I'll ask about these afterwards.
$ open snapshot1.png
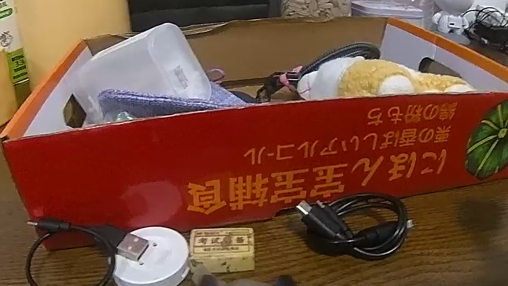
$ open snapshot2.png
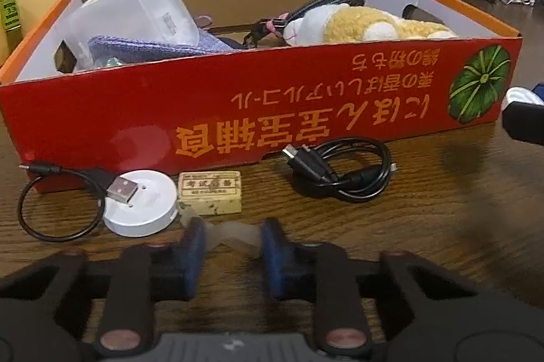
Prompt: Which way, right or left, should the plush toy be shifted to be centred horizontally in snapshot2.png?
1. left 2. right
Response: 1

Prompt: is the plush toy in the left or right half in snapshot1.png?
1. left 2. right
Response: 2

